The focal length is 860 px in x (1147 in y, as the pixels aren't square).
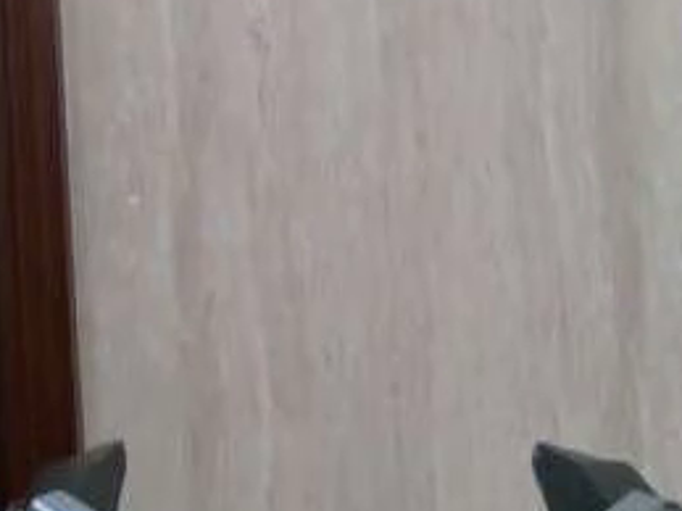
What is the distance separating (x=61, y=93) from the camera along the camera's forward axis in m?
0.648

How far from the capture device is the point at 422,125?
68.2 cm

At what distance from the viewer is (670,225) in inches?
27.42

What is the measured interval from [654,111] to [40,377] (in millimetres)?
510

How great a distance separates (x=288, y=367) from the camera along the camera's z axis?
0.677m

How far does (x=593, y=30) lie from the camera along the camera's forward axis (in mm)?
689

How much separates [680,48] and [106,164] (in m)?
0.466

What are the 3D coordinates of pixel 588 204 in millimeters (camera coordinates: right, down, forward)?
(197, -31, 692)

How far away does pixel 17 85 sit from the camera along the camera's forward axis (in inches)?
25.42

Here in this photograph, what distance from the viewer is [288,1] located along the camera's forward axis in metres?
0.672

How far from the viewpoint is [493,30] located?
2.244 feet

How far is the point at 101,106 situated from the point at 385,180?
23.1cm

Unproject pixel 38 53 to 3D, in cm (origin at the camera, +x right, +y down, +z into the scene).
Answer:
(-23.6, -11.8, 64.4)

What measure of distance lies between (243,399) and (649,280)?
0.331 meters

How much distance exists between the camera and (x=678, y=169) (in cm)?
69.6

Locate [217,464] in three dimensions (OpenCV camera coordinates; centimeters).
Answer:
(-9.8, 12.3, 67.4)

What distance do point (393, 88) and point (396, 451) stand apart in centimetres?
21.6

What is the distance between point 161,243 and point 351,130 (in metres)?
0.165
